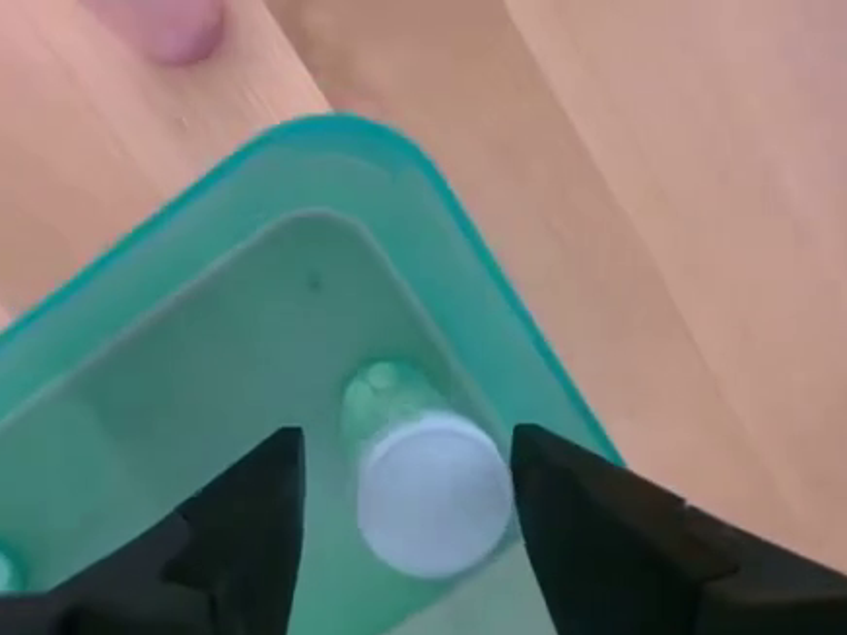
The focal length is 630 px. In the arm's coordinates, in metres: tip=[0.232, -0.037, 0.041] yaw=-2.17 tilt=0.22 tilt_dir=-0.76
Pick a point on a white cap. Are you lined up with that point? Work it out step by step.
White cap: at (432, 468)
Going straight down, the gripper lands at: (416, 456)
Offset right in the image ~ 0.001 m
Offset up in the image ~ 0.002 m
Image right, in the arm's axes = (cos(yaw), sin(yaw)) = (cos(-2.17), sin(-2.17)) = (-0.564, -0.826)
Image up, in the arm's axes = (-sin(yaw), cos(yaw)) = (0.826, -0.564)
Move = offset right * image right + offset up * image up = 0.001 * (-0.564, -0.826) + 0.002 * (0.826, -0.564) = (0.001, -0.002) m
New position = tip + move = (0.232, -0.037) + (0.001, -0.002) = (0.233, -0.039) m
Length of the move = sqrt(0.001**2 + (-0.002)**2) = 0.002 m
Lined up (within 0.02 m)? 0.002 < 0.02, so yes
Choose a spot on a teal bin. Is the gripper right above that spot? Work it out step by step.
Teal bin: at (307, 274)
Going straight down, the gripper lands at: (416, 456)
Offset right in the image ~ -0.021 m
Offset up in the image ~ 0.031 m
Image right, in the arm's axes = (cos(yaw), sin(yaw)) = (cos(-2.17), sin(-2.17)) = (-0.564, -0.826)
Image up, in the arm's axes = (-sin(yaw), cos(yaw)) = (0.826, -0.564)
Move = offset right * image right + offset up * image up = -0.021 * (-0.564, -0.826) + 0.031 * (0.826, -0.564) = (0.037, 0.000) m
New position = tip + move = (0.232, -0.037) + (0.037, 0.000) = (0.269, -0.037) m
Length of the move = sqrt(0.037**2 + 0.000**2) = 0.037 m
Lined up (within 0.02 m)? 0.037 >= 0.02, so no
